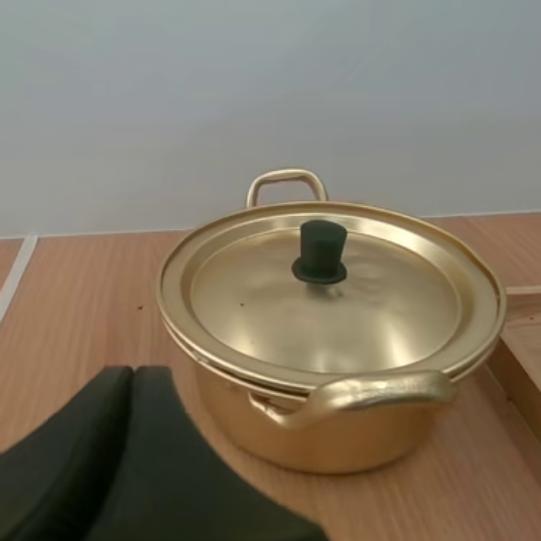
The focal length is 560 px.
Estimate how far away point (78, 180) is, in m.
0.47
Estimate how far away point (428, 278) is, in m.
0.28
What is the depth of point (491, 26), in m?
0.41
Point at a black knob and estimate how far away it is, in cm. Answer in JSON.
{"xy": [321, 266], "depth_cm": 27.0}
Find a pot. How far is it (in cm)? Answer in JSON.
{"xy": [331, 320], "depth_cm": 25.0}
